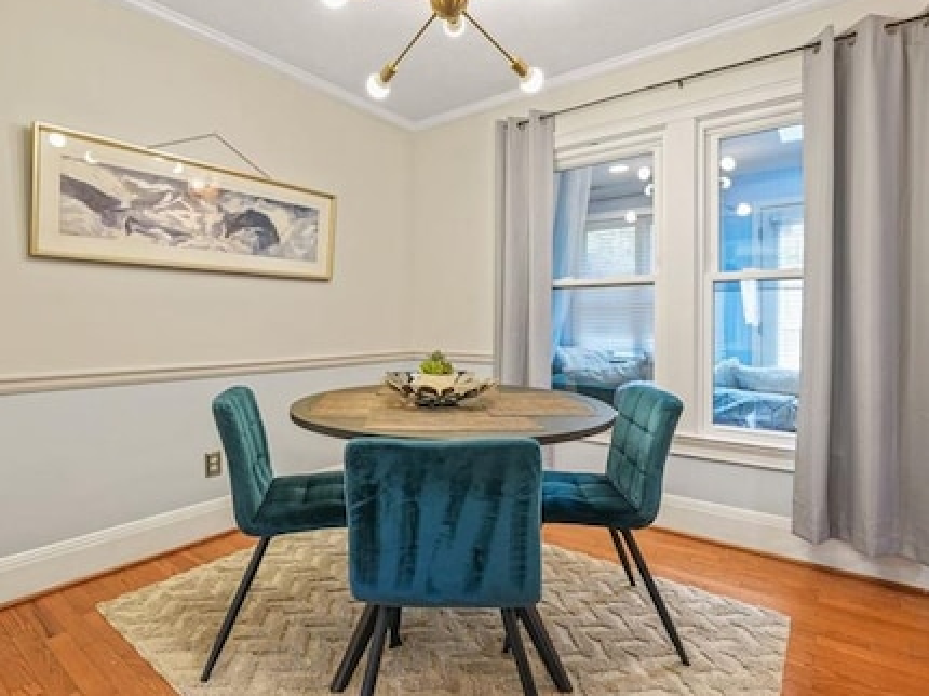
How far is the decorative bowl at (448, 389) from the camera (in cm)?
182.8
